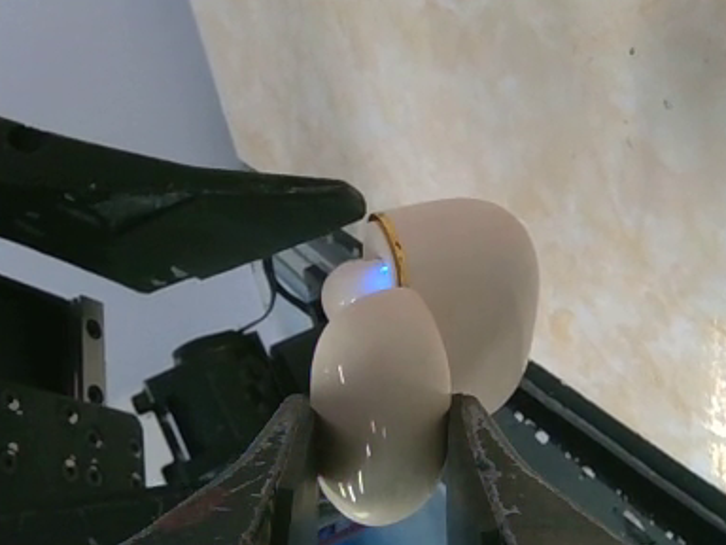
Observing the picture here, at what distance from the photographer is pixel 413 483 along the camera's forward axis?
0.422ft

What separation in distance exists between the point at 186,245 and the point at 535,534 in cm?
15.3

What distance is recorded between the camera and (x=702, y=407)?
0.265 meters

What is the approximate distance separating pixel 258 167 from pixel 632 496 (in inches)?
17.46

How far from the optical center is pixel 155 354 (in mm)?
837

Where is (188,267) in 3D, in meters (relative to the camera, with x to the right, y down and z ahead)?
(-0.048, -0.001, 0.229)

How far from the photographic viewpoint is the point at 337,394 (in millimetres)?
126

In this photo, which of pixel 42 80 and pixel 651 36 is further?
pixel 42 80

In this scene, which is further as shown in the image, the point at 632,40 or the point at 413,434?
the point at 632,40

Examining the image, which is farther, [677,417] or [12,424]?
[677,417]

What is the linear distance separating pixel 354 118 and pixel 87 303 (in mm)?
244

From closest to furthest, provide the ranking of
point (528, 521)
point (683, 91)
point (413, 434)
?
point (528, 521)
point (413, 434)
point (683, 91)

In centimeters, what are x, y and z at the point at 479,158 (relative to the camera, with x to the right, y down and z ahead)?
(4.9, -4.7, 34.0)

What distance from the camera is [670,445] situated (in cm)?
29.0

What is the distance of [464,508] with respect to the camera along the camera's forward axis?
4.37 inches

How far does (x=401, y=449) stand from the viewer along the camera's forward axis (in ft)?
0.415

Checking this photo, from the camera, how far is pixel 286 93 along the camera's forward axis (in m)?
0.542

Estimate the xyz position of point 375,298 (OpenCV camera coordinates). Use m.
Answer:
(0.002, 0.004, 0.129)

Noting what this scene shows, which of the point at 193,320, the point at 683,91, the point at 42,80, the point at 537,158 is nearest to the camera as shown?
the point at 683,91

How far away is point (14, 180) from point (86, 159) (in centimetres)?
1.7

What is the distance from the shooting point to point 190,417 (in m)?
0.492

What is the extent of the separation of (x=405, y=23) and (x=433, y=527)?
392mm

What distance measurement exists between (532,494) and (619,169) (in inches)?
7.29
